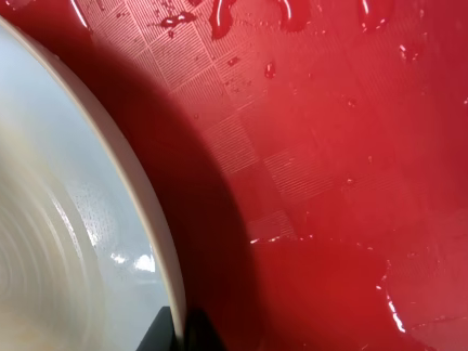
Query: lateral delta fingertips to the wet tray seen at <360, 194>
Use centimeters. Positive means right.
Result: 3.8
